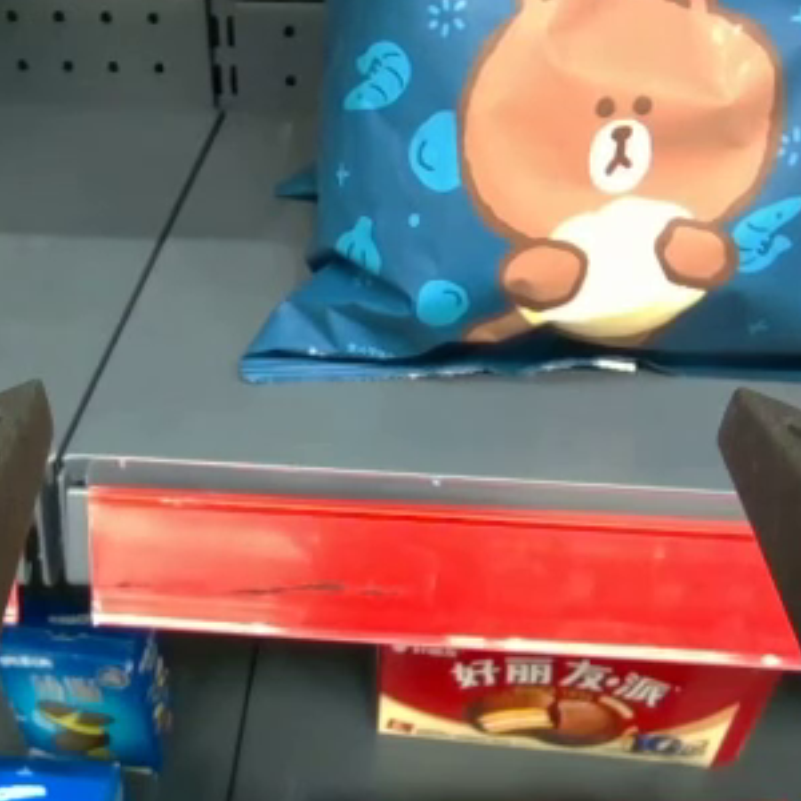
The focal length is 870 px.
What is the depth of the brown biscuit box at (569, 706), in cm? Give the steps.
Real span ≈ 26.7 cm
Endpoints: (380, 694), (756, 719)
Span in pixels = √((756 - 380)² + (719 - 694)²) = 377 px
Depth = focal length × real span / span in pixels = 870 × 26.7 / 377 = 61.6 cm
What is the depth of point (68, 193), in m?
0.392
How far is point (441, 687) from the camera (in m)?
0.630
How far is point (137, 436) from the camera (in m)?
0.261
